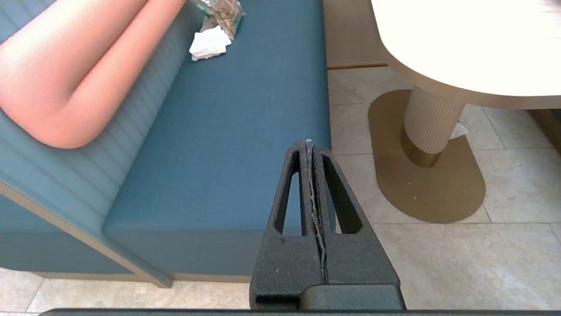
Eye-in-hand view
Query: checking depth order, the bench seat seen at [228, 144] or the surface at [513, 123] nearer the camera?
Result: the bench seat seen at [228, 144]
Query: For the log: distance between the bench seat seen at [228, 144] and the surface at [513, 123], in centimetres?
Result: around 125.5 cm
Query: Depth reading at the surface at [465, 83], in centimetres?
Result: around 34.9 cm
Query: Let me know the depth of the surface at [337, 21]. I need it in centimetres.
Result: around 142.2 cm
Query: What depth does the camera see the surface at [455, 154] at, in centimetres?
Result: around 116.2 cm
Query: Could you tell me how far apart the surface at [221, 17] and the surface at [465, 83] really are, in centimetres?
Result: around 92.6 cm
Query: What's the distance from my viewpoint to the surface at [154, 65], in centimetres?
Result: around 83.2 cm
